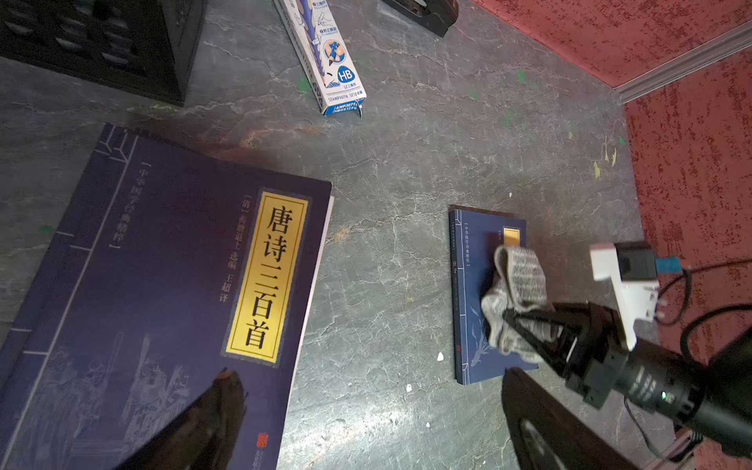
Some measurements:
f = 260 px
Operator: how much do we shift the wrist sideways to center the fingers on the cloth located at (518, 284)
(a) 17.1 cm to the left
(b) 17.1 cm to the right
Robot: (b)
Operator: Distance the end effector must still advance to come level with the cloth located at (518, 284)?
(a) 18.8 cm
(b) 9.1 cm
Robot: (a)
